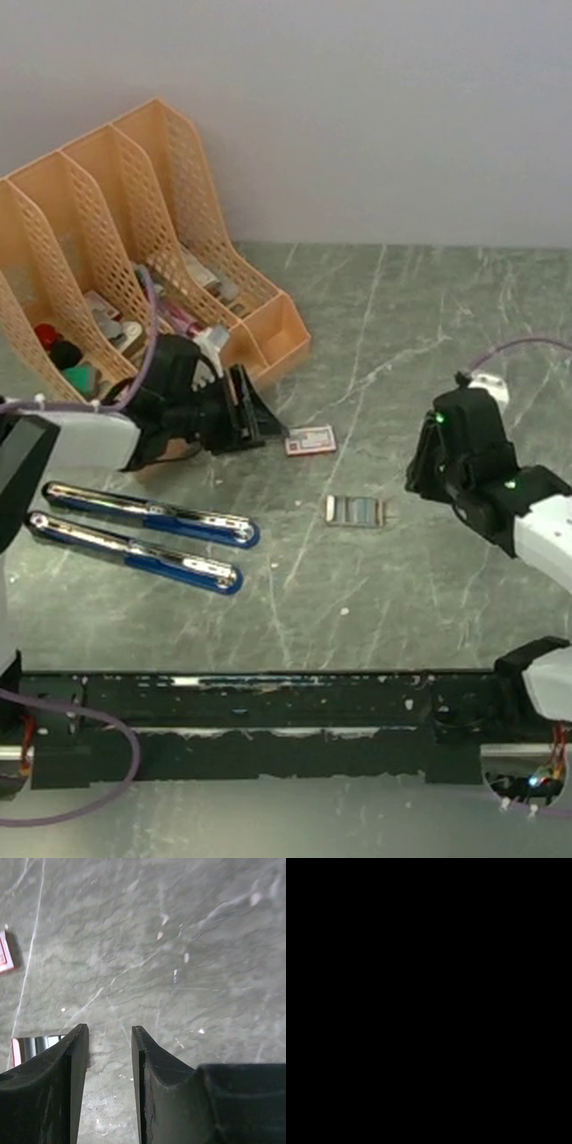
[request] lateral delta fingertips to the staples seen at (37, 1044)
No need to be exact.
[reply] Should be 8 cm left.
